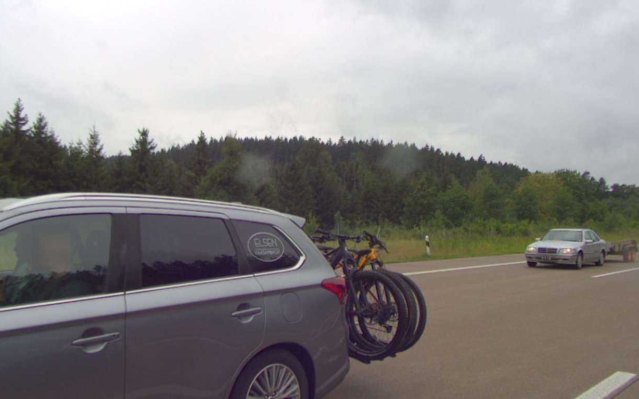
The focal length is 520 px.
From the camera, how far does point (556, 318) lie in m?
8.91

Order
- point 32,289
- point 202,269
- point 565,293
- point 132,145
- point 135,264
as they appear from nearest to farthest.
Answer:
point 32,289 < point 135,264 < point 202,269 < point 565,293 < point 132,145

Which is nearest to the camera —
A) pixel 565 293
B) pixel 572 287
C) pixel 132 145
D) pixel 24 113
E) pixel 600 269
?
pixel 565 293

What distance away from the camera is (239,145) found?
5016 centimetres

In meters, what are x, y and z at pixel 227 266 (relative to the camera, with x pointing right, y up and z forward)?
(-0.59, -0.41, 3.19)

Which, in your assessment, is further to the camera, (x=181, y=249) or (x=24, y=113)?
(x=24, y=113)

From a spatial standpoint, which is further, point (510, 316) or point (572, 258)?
point (572, 258)

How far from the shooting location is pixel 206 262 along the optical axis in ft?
11.0

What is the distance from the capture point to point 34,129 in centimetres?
5032

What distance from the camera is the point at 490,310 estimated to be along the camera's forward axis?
9526mm

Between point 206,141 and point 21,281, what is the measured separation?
59249mm

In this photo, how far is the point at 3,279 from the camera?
2.91 meters

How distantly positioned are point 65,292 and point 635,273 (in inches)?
701

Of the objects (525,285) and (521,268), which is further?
(521,268)

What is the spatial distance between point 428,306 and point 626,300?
14.1 feet

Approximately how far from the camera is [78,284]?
3.71 metres

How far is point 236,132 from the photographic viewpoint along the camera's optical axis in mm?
50037

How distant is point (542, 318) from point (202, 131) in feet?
184

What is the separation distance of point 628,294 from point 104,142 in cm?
5075

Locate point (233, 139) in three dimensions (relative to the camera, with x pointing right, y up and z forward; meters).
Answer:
(-8.47, 5.66, 49.78)

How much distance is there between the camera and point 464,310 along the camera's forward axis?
9.31m

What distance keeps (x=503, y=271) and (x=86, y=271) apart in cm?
1567

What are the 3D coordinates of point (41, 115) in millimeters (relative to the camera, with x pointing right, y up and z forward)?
(-28526, 8404, 50002)
